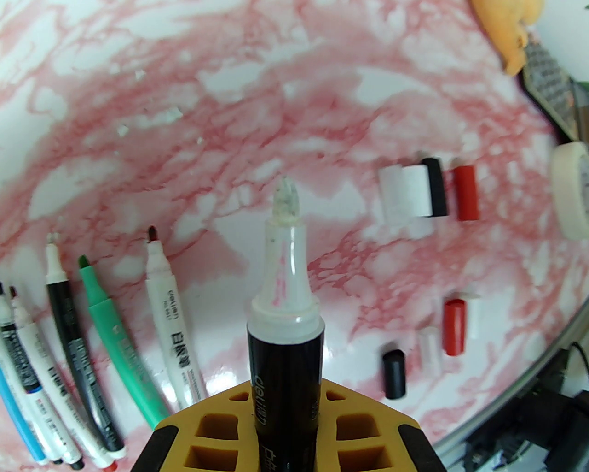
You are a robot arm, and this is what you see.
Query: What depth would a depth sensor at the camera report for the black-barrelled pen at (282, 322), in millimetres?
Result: Looks like 53mm.
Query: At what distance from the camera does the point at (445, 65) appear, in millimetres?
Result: The point at (445, 65) sits about 199mm away.
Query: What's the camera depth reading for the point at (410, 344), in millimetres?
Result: About 185mm.
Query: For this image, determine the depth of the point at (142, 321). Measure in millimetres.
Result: Looks like 149mm.
